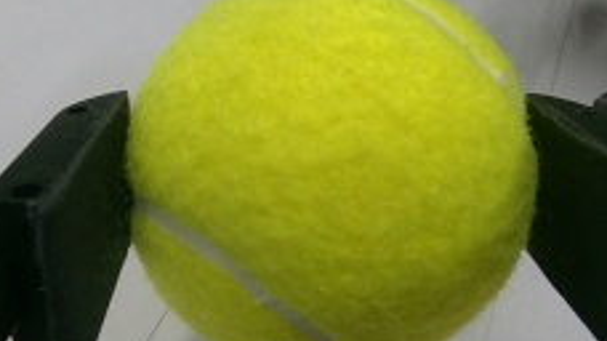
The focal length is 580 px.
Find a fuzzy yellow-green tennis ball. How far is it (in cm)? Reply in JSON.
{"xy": [331, 153], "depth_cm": 7.7}
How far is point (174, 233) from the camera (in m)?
0.089
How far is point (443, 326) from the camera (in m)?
0.086
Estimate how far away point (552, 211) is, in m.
0.097
